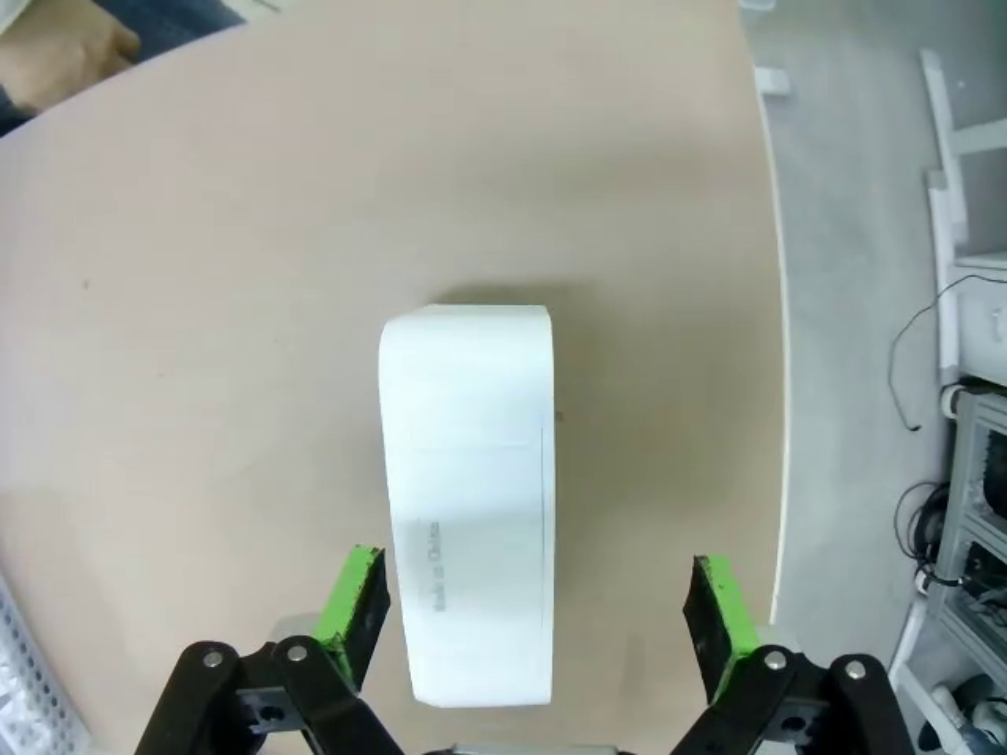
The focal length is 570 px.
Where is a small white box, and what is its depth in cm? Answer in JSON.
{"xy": [471, 488], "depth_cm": 15.1}
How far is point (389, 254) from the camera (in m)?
0.209
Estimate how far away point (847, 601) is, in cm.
120.8
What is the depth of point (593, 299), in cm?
21.0
